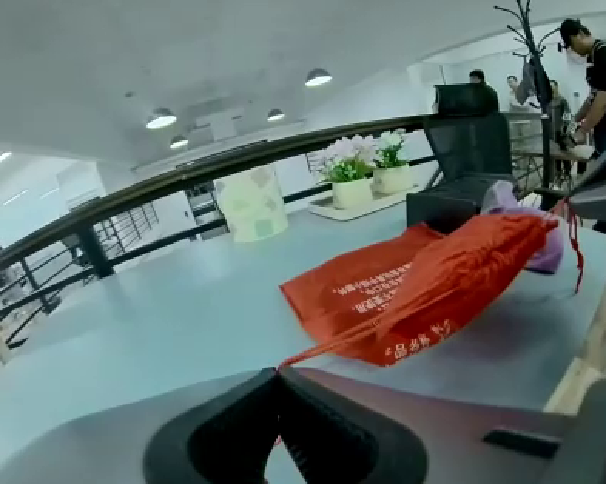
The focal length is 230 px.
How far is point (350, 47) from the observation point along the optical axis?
149.66 inches

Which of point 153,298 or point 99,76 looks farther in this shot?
point 99,76

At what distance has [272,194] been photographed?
59.9 centimetres

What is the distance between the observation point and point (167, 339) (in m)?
0.28

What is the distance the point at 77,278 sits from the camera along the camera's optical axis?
26.26 inches

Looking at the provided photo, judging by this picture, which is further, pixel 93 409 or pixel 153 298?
pixel 153 298

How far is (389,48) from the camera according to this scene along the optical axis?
136.38 inches

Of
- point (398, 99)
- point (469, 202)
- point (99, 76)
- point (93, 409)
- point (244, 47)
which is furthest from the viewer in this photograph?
point (398, 99)

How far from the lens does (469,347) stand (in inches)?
7.42

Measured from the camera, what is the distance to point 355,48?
380.9 centimetres

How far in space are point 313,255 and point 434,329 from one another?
11.56 inches

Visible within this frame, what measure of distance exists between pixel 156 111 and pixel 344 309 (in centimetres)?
423.2

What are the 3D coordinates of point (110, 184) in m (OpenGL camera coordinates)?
(-4.133, 1.328, -3.990)

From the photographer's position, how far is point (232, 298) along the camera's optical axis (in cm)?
36.2

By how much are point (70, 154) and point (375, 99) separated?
567.4 cm

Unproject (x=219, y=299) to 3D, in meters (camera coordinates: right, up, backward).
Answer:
(-0.138, -0.097, -0.364)

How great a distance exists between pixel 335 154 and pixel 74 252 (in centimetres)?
415.2

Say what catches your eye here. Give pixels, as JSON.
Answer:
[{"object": "thin red drawstring", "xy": [319, 350]}, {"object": "bag", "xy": [424, 289]}]
